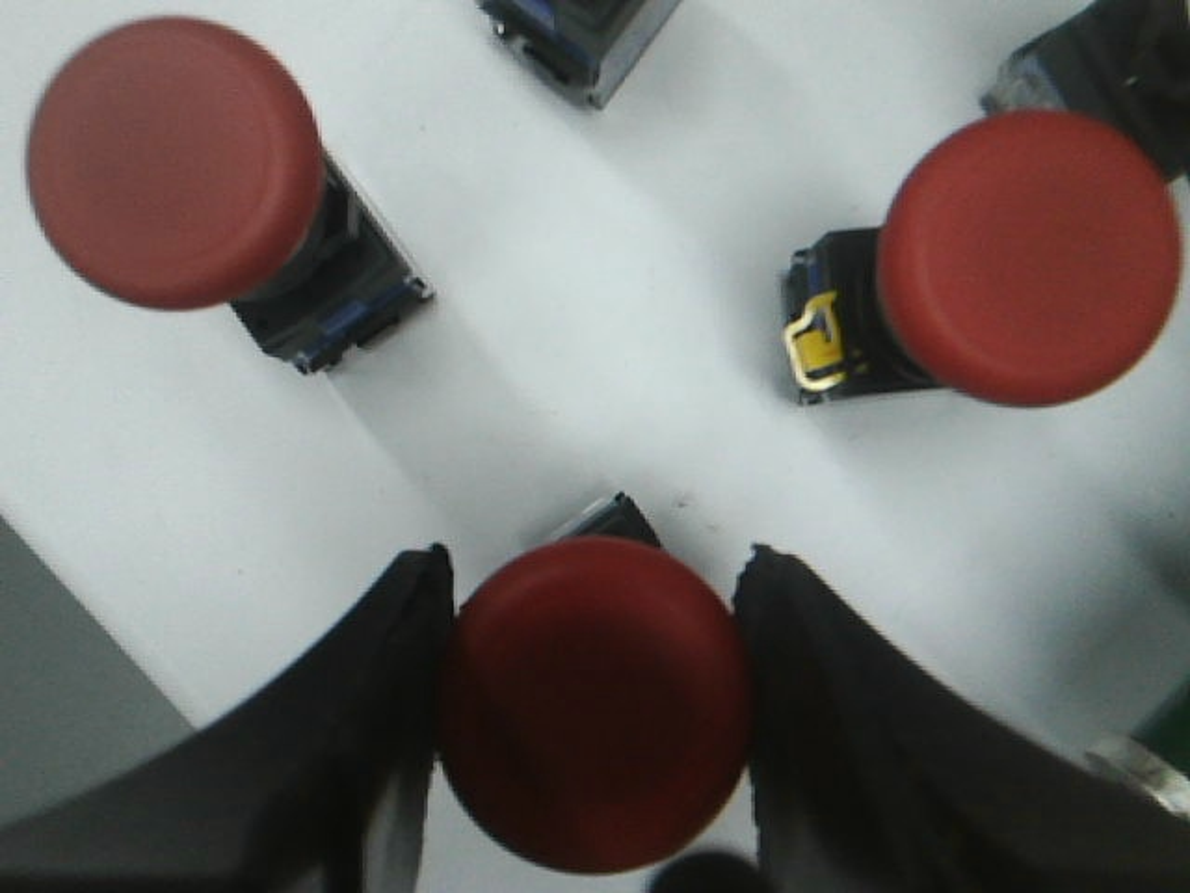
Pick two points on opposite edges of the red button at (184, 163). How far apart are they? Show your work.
Real size ~ 3.7 cm
Opposite edges: (28, 163), (320, 163)
Size in pixels = 320 - 28 = 292 px
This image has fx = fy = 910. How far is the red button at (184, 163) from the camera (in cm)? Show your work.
Distance = focal length * real size / size in pixels = 910 * 3.7 / 292 = 11.5 cm
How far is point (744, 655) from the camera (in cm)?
10.8
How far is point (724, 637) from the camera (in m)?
0.105
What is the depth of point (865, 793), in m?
0.079
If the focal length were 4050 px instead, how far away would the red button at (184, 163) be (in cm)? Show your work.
Distance = focal length * real size / size in pixels = 4050 * 3.7 / 292 = 51.3 cm
